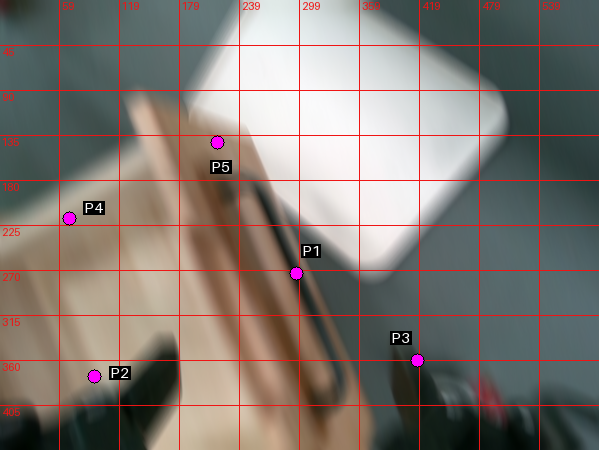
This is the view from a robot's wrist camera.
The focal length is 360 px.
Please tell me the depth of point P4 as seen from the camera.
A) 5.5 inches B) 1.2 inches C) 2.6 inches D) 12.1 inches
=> D
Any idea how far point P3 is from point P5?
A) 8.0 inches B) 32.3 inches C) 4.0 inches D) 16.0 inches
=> A
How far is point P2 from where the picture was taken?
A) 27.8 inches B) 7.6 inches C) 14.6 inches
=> C
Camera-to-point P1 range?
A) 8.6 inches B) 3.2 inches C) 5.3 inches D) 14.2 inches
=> A
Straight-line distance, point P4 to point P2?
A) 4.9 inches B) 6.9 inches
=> B
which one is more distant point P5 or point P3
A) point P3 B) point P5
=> B
